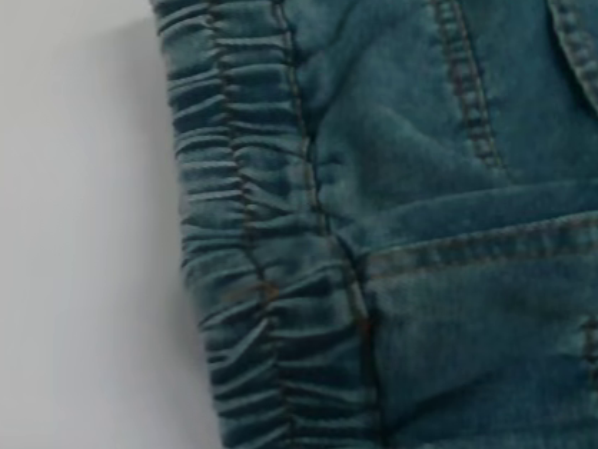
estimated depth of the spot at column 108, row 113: 0.352 m
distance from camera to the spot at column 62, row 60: 0.363 m
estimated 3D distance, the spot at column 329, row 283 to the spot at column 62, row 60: 0.155 m
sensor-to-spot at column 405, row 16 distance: 0.353 m
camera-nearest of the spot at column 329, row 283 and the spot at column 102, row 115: the spot at column 329, row 283
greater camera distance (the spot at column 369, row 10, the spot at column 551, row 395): the spot at column 369, row 10
